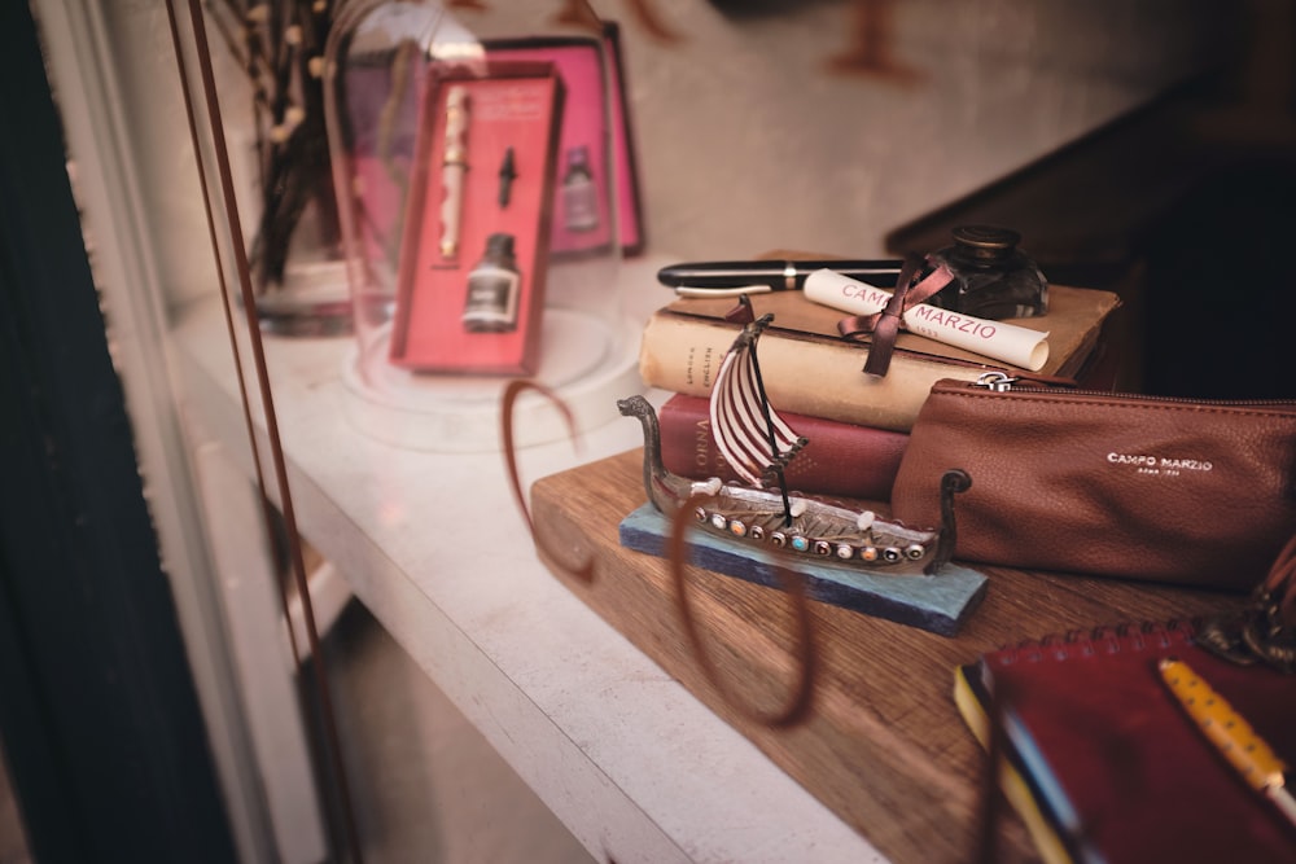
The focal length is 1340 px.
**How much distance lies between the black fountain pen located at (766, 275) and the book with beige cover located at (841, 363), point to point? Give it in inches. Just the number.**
4.0

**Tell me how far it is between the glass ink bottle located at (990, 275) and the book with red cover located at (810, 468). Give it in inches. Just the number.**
4.6

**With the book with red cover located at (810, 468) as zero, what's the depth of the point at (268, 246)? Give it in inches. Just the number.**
12.4

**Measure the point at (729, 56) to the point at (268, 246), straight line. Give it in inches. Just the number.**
13.3

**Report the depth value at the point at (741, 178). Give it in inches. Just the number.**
35.2

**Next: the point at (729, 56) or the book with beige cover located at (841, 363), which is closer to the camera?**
book with beige cover located at (841, 363)

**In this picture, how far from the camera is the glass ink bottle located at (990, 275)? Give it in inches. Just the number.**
23.5

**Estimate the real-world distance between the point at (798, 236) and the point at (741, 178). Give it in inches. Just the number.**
2.4

